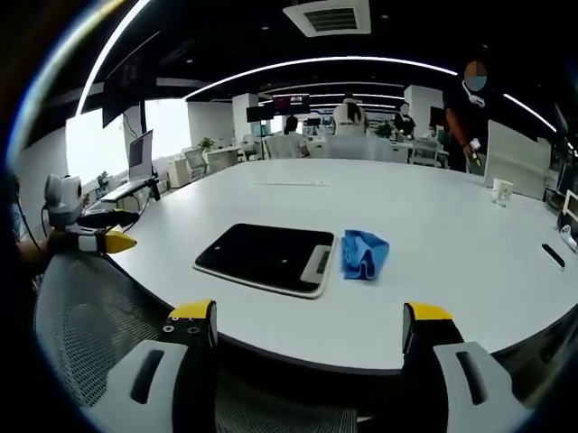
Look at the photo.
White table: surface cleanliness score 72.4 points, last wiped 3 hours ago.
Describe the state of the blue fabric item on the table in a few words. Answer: Crumpled, loosely bunched up
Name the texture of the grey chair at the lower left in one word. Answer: Mesh
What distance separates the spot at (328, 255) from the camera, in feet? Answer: 1.0 ft
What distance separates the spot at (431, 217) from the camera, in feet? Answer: 1.3 ft
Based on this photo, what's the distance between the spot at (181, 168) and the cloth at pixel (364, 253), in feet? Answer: 15.8 ft
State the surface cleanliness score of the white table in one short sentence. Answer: The white table's surface cleanliness score is 72.4 points.
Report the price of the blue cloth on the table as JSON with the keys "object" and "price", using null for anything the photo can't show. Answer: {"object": "blue cloth", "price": null}
